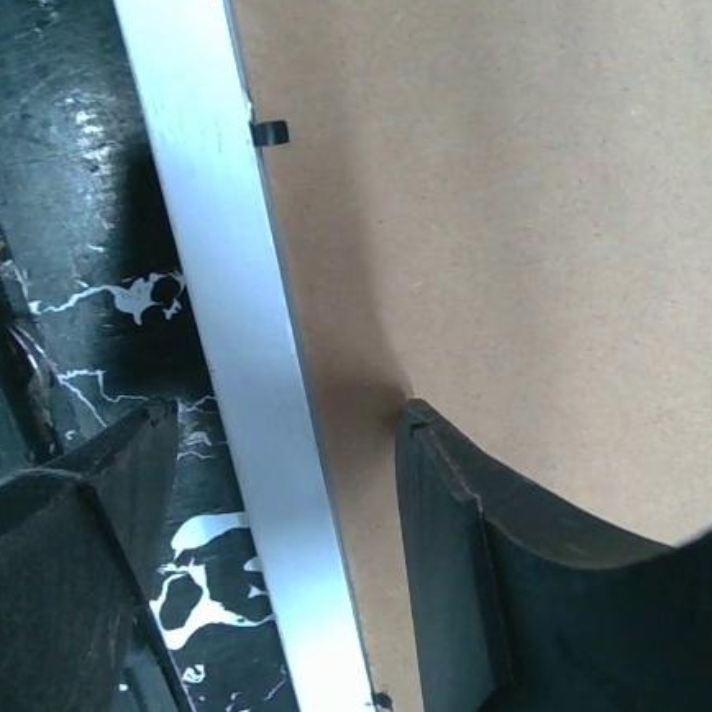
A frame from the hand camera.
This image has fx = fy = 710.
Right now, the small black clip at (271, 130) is 57 mm from the gripper tips.
